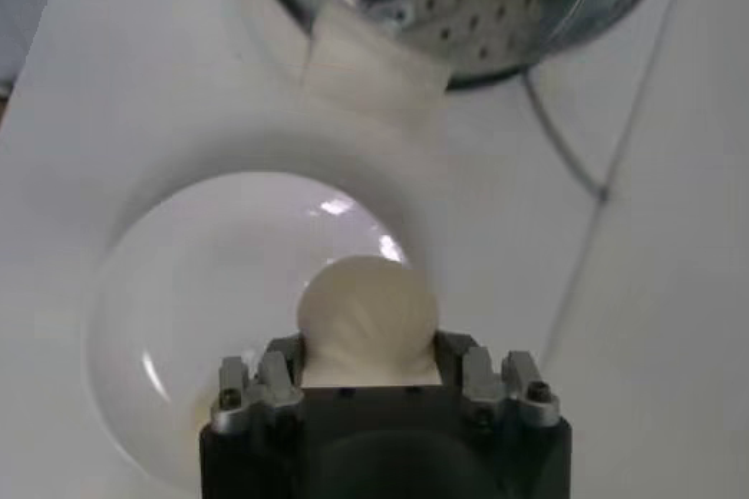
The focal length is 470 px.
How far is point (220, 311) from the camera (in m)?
0.456
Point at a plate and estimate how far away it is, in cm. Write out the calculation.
Position in the image: (184, 301)
Edge pixels: (103, 420), (323, 185)
Apparent size = sqrt((323 - 103)^2 + (420 - 185)^2) = 322 px
Actual size ≈ 29.0 cm
Distance = focal length * actual size / apparent size = 470 * 29.0 / 322 = 42.3 cm
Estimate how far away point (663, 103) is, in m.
0.546
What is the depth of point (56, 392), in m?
0.427
